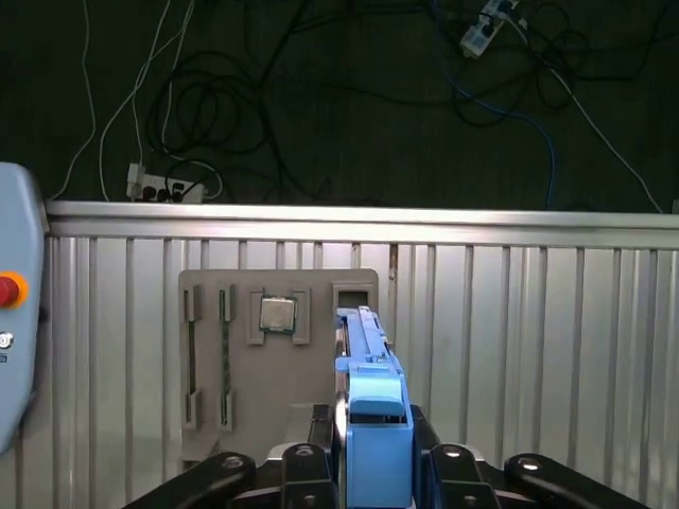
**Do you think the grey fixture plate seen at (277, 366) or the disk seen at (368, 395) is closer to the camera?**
disk

